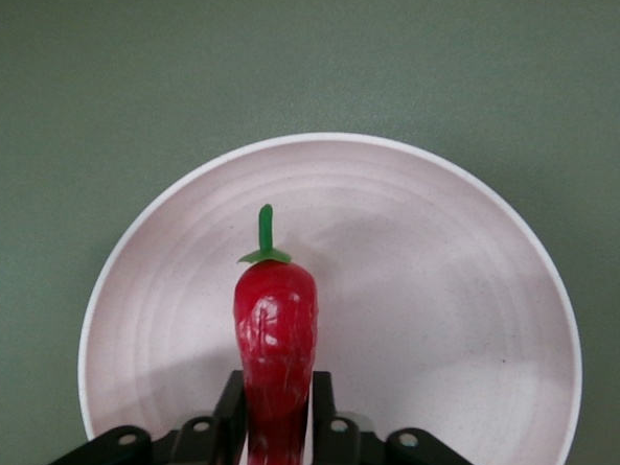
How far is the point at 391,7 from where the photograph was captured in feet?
0.557

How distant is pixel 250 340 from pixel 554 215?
13.9 cm

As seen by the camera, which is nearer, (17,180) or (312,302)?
(312,302)

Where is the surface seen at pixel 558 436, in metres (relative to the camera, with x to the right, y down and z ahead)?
(0.100, 0.082, 0.160)

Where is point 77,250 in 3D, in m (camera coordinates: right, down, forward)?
(-0.104, 0.008, 0.180)

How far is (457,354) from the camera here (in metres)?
0.173

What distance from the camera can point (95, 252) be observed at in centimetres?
18.0

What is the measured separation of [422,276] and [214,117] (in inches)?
4.37

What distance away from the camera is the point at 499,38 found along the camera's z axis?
0.170m

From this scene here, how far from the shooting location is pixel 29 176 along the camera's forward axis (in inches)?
6.98

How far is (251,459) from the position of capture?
139mm

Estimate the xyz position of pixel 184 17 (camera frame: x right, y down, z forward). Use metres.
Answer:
(-0.053, -0.091, 0.171)

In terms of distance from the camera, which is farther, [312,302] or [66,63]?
[66,63]

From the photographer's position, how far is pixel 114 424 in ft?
0.545

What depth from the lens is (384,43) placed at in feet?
0.560

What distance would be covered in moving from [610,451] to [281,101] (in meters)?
0.216

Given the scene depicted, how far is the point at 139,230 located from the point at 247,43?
0.294ft

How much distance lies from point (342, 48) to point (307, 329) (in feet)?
0.381

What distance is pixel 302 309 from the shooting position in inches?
5.32

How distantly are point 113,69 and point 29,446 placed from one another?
0.589 ft
